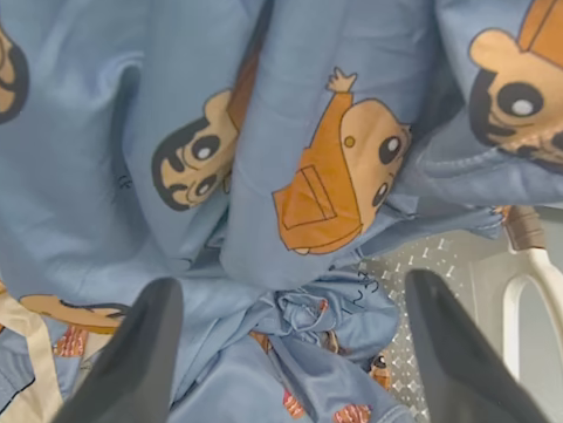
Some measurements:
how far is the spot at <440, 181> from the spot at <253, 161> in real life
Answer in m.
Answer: About 0.044 m.
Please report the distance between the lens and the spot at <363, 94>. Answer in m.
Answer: Depth: 0.118 m.
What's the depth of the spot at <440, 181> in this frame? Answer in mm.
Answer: It's 130 mm away.
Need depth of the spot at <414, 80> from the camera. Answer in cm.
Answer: The depth is 12.0 cm.
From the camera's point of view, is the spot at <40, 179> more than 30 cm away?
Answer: no
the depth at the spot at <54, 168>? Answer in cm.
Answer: Close to 12.8 cm.
